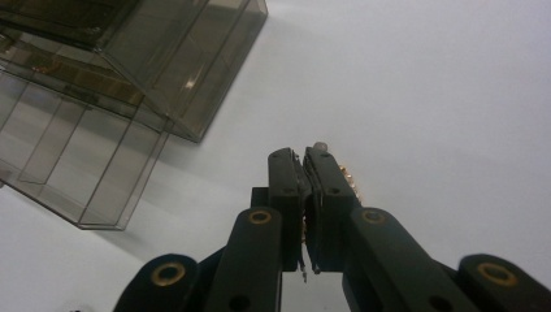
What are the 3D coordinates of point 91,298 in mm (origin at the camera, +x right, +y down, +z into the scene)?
(-129, 101, 197)

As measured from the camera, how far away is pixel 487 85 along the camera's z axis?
0.189 m

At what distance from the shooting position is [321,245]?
0.258 ft

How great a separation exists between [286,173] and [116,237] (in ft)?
0.587

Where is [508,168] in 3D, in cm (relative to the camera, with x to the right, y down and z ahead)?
(14.1, 0.8, 16.9)

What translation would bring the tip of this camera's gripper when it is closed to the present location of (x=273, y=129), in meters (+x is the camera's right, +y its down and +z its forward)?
(-0.010, -0.026, 0.098)

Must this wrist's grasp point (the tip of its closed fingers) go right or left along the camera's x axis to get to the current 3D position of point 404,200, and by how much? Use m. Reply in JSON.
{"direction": "right", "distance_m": 0.072}

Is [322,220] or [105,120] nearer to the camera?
[322,220]

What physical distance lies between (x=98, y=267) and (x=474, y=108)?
285 millimetres

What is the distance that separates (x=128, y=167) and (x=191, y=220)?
0.058 m

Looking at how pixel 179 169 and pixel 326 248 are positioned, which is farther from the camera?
pixel 179 169

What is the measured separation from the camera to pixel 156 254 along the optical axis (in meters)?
0.198

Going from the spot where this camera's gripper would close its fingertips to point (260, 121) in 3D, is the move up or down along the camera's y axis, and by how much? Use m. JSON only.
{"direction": "up", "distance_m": 0.032}

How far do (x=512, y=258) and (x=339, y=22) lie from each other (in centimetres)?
20.0

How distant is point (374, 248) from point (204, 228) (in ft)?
0.514

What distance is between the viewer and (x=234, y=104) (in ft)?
0.740

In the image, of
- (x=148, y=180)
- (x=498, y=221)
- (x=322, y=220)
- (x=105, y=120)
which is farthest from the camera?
(x=105, y=120)

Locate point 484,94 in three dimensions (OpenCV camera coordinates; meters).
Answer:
(0.140, -0.041, 0.188)

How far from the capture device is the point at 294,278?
0.173 metres

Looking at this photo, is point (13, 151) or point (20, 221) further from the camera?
point (13, 151)

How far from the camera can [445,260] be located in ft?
0.525

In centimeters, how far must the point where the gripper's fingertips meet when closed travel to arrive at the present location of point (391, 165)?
9.8

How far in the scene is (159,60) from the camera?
15.7cm

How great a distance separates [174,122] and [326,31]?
0.143 m

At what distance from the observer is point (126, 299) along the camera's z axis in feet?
0.161

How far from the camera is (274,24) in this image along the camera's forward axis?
0.247 metres

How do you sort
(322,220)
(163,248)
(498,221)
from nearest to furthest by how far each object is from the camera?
(322,220) → (498,221) → (163,248)
